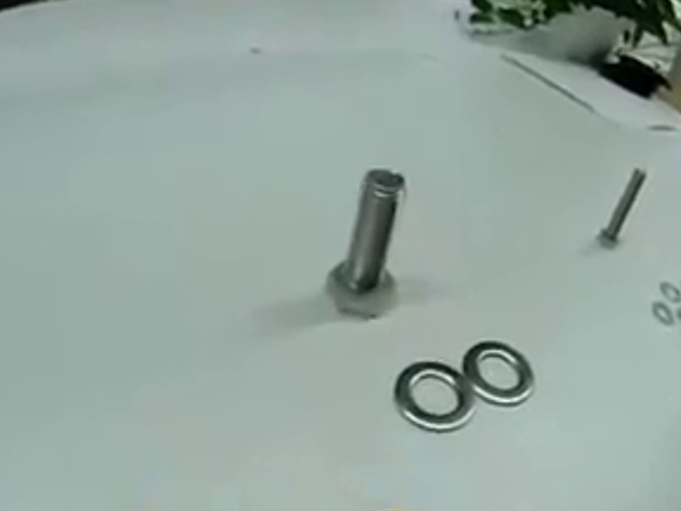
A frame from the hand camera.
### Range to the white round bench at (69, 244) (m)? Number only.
0.252

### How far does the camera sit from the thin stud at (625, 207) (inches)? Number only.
12.3

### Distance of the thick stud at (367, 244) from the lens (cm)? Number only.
22.2

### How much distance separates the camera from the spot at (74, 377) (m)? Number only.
0.187

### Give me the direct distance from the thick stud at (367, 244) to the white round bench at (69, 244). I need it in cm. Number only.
16.6

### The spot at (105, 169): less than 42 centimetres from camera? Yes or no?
Yes.

